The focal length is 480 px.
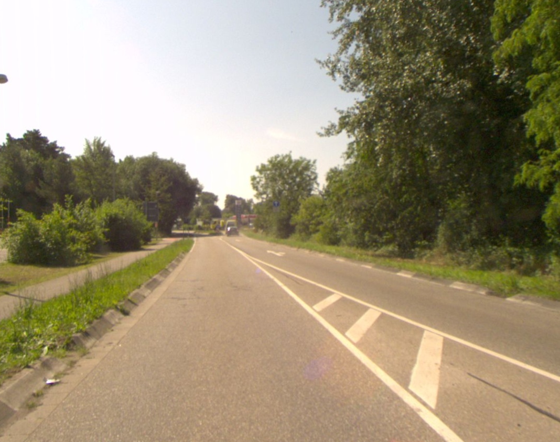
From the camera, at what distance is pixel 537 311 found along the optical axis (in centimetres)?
990

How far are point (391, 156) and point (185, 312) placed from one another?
17.6m

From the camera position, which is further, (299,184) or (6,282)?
(299,184)

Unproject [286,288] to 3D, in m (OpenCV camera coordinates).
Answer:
(0.10, 1.73, 12.29)

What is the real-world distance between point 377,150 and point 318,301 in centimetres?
1333

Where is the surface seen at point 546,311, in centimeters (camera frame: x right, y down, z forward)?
(499, 173, 962)

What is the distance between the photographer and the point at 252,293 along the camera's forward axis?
11559mm

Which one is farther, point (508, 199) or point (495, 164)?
point (495, 164)

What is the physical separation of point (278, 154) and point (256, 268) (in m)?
42.0

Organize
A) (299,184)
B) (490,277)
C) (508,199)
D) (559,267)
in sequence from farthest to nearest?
(299,184), (508,199), (490,277), (559,267)

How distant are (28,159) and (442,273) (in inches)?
2879

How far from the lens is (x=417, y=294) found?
38.5 feet

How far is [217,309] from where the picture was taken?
9.43 metres

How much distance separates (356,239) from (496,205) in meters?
10.3

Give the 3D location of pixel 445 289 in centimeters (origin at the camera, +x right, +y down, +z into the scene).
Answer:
(423, 179, 1295)

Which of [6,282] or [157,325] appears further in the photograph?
[6,282]

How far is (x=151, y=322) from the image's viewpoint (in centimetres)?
833

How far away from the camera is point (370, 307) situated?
9.68 meters

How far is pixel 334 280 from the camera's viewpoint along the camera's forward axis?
14.2 meters

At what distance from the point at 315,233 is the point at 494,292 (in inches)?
1063

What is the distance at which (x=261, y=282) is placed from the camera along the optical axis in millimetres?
13657

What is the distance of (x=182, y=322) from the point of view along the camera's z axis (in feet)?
26.9

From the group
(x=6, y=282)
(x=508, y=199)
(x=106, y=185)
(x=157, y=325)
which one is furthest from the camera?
(x=106, y=185)
